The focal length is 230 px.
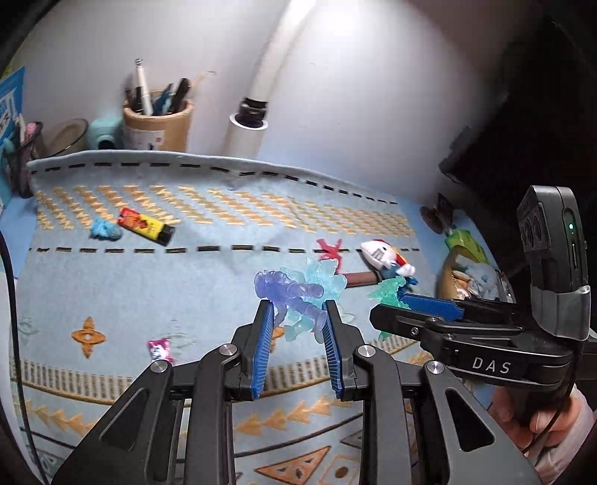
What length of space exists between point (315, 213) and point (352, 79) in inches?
9.10

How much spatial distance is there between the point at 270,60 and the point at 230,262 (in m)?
0.232

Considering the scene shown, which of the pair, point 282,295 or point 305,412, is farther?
point 305,412

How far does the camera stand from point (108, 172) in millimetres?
202

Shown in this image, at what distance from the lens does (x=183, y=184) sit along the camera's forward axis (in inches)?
10.68

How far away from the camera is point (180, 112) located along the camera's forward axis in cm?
21.2

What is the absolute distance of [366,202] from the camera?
456 mm

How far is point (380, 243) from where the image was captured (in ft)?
1.114

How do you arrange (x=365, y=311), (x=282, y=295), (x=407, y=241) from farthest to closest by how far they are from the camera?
(x=407, y=241) → (x=365, y=311) → (x=282, y=295)

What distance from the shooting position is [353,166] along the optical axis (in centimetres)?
42.9

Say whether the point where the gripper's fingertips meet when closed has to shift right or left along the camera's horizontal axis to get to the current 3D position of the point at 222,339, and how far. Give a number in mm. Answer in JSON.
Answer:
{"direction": "left", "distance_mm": 75}

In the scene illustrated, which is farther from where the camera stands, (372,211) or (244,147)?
(372,211)

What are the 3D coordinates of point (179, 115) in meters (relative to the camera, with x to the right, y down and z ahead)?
(-0.132, -0.151, 0.204)

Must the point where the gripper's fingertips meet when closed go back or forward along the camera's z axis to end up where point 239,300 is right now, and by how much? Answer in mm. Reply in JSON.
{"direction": "forward", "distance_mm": 114}

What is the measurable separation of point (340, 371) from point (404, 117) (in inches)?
17.44

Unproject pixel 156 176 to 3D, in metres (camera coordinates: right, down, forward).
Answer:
(-0.179, -0.093, 0.246)

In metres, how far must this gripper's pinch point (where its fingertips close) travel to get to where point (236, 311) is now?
0.129

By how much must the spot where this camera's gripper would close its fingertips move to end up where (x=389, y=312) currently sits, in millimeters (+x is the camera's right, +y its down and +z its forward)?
(64, 8, 11)

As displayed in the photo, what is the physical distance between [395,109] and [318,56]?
17.5 centimetres

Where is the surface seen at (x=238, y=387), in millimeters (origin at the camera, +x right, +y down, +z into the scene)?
(-18, 45, 63)

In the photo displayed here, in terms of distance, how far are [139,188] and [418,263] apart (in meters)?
0.502

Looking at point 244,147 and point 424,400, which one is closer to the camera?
point 424,400

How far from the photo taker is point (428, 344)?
0.104 metres

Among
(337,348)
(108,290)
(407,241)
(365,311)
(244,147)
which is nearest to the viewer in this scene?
(337,348)

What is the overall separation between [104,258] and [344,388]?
27.6 cm

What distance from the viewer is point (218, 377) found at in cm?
6.3

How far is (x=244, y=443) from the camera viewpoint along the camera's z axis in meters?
0.160
